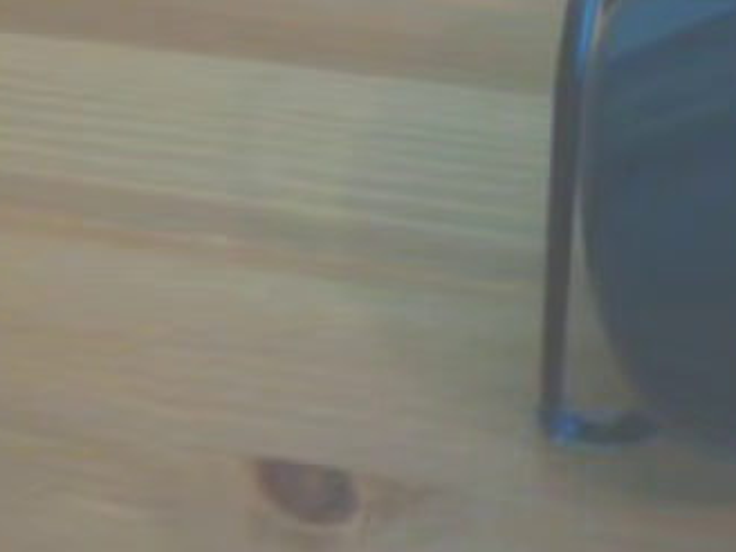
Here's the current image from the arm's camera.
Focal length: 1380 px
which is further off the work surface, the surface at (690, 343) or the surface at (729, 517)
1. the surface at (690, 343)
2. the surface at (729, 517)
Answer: 1
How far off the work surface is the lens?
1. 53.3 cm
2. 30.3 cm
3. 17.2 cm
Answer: 2
